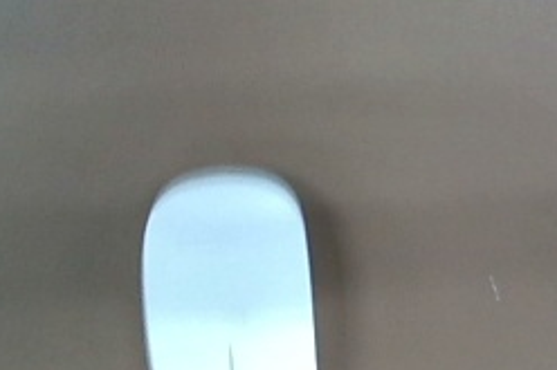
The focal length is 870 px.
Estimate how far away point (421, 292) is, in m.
0.317
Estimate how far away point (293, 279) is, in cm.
30.1
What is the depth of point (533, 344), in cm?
31.9
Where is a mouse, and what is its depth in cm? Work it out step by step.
Position in the image: (227, 303)
Edges: (147, 331), (313, 319)
Apparent size = √((313 - 147)² + (331 - 319)²) = 166 px
True size ≈ 5.8 cm
Distance = focal length · true size / apparent size = 870 · 5.8 / 166 = 30.4 cm
